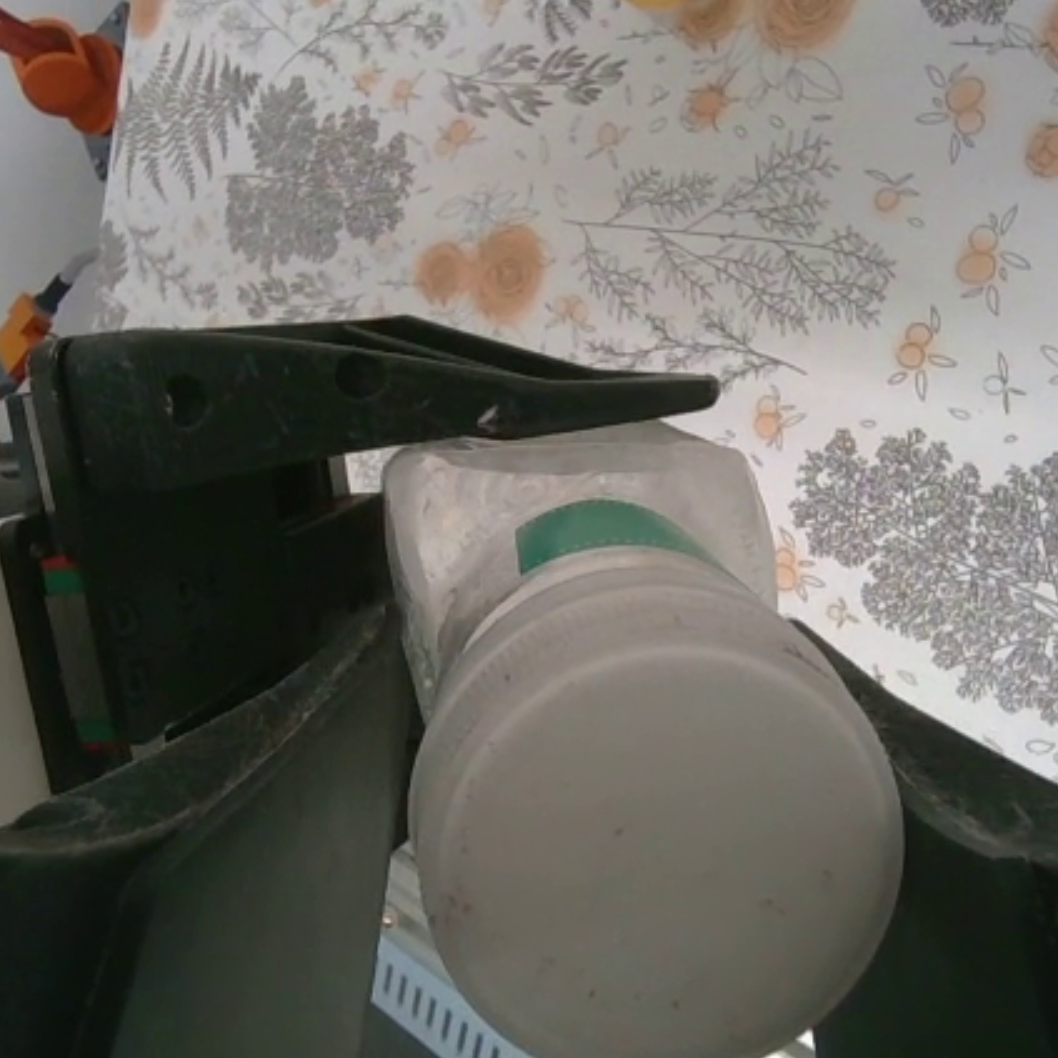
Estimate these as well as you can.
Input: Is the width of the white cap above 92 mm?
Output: No
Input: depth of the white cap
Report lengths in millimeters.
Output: 86 mm
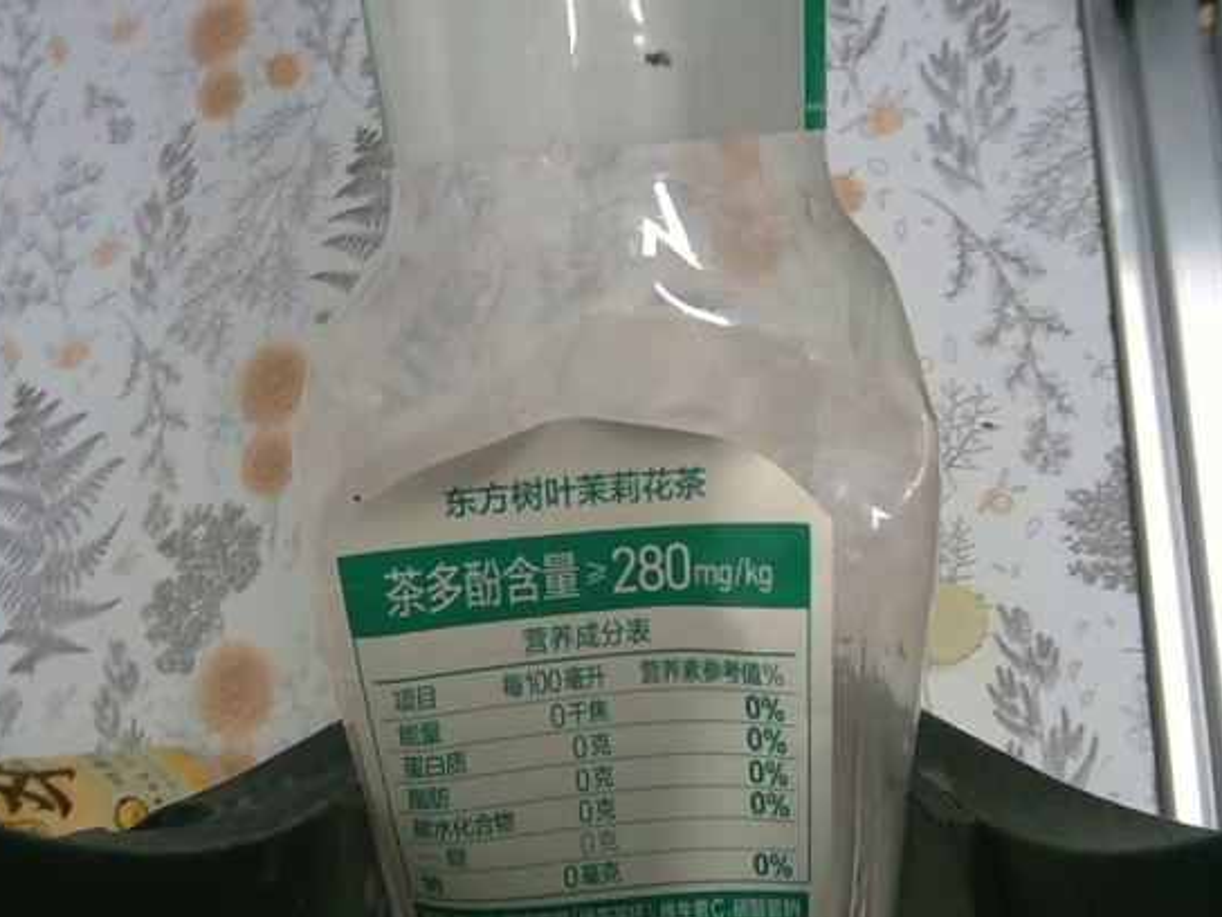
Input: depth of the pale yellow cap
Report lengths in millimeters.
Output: 328 mm
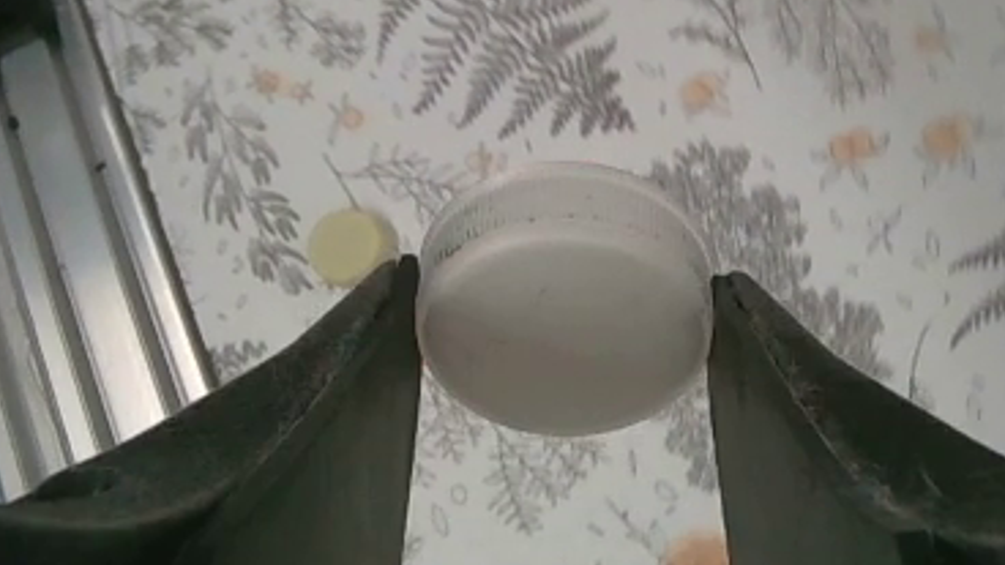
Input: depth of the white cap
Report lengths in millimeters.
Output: 134 mm
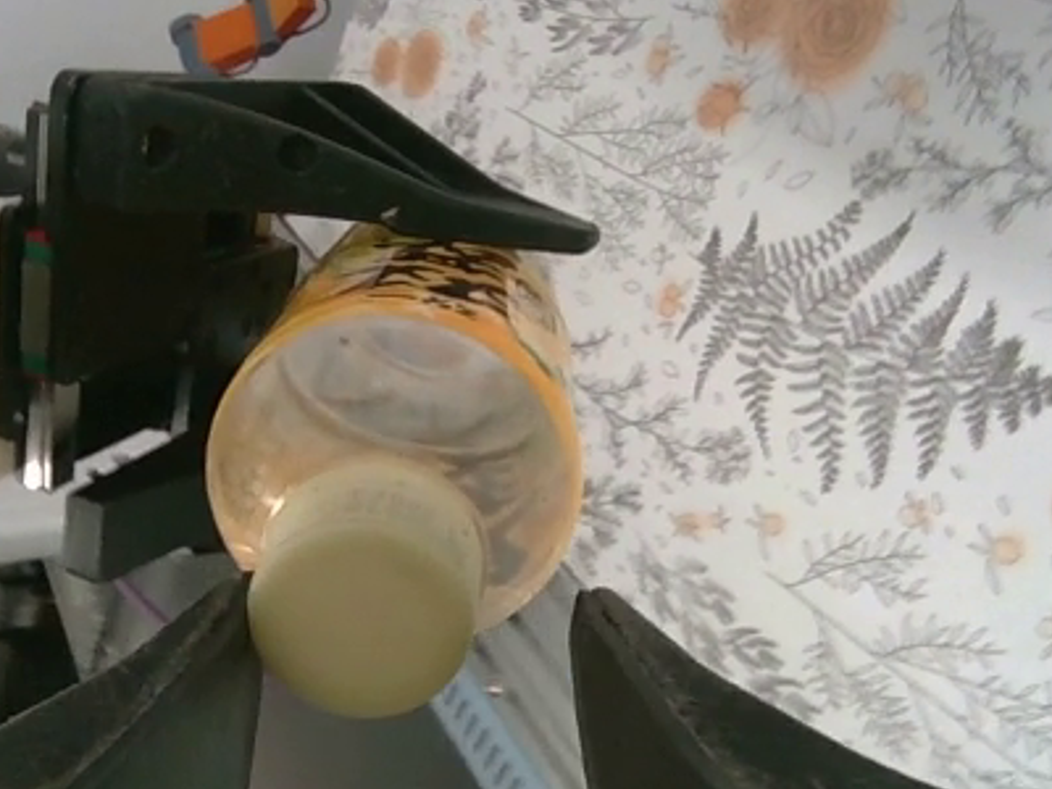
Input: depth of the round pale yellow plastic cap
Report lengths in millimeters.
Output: 129 mm
